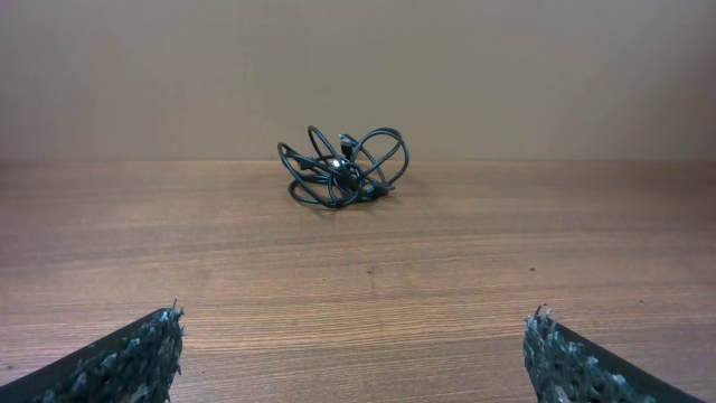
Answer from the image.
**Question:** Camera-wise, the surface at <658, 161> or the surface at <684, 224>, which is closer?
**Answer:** the surface at <684, 224>

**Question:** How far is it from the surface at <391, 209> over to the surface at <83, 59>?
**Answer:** 48.7 centimetres

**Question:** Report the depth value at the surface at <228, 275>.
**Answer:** 36.1 centimetres

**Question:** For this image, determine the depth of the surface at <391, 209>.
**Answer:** 49.3 centimetres

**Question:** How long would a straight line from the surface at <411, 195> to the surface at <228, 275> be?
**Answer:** 28.0 centimetres

